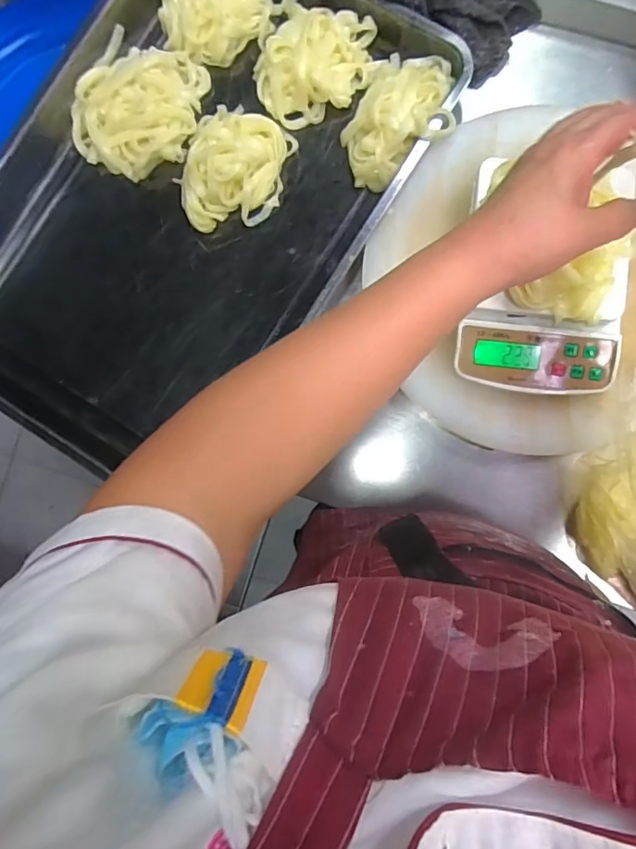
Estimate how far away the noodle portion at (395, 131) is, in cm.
56.2
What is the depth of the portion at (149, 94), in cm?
58.0
